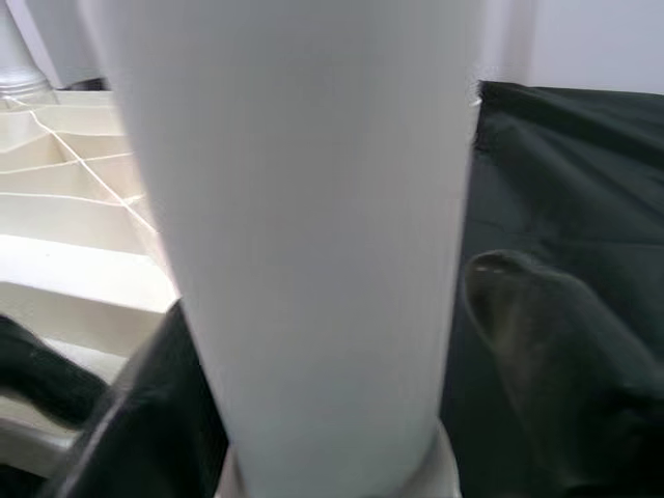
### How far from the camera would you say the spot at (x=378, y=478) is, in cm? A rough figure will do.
About 7 centimetres

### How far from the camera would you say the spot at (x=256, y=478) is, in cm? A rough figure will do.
About 7 centimetres

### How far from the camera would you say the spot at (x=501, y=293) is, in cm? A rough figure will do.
About 8 centimetres

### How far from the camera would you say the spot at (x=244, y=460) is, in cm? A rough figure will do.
About 6 centimetres

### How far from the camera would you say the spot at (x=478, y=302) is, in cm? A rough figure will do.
About 9 centimetres

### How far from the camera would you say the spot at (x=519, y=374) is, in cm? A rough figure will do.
About 7 centimetres

